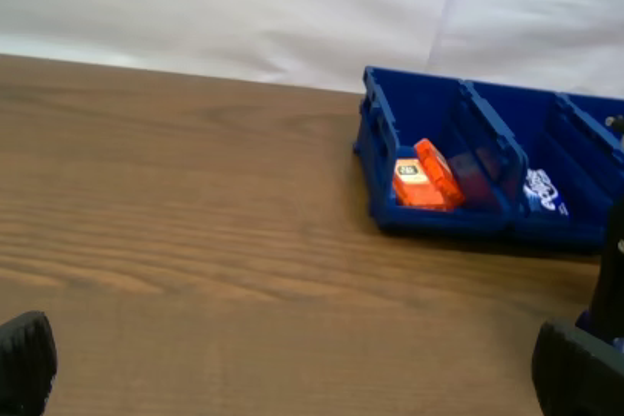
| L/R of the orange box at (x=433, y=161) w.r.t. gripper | right |
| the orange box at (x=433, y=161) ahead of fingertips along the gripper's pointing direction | 333 millimetres |
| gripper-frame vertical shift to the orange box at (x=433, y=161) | 122 millimetres down |
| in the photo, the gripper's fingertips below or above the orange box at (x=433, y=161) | below |
